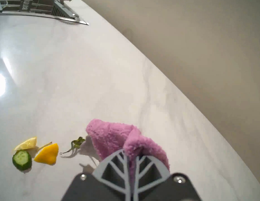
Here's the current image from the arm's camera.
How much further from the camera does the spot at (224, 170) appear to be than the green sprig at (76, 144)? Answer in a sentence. The gap is 8.5 in.
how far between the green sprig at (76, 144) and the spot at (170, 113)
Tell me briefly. Around 14.8 in, point to point.
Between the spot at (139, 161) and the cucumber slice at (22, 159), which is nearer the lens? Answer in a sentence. That would be the spot at (139, 161).
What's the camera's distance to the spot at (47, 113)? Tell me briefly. Looks like 9.6 in.
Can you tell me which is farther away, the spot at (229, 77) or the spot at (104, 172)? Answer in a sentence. That's the spot at (229, 77).
